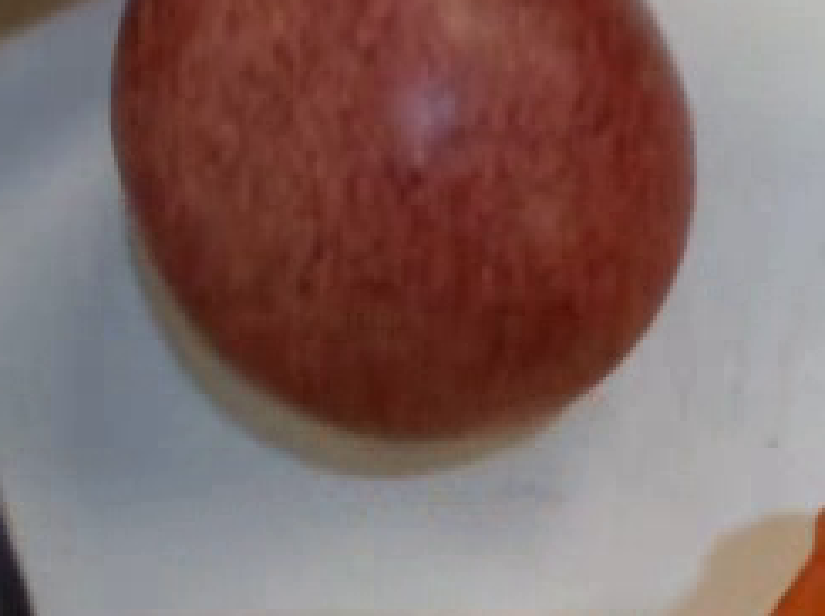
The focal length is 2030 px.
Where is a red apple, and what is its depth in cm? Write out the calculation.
Pixel: (409, 143)
Edges: (134, 222), (665, 45)
Size in the image = √((665 - 134)² + (222 - 45)²) = 560 px
Actual size ≈ 6.0 cm
Depth = focal length · actual size / size in the image = 2030 · 6.0 / 560 = 21.8 cm
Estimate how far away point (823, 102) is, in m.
0.258
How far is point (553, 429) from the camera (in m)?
0.256
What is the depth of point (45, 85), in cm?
26.2
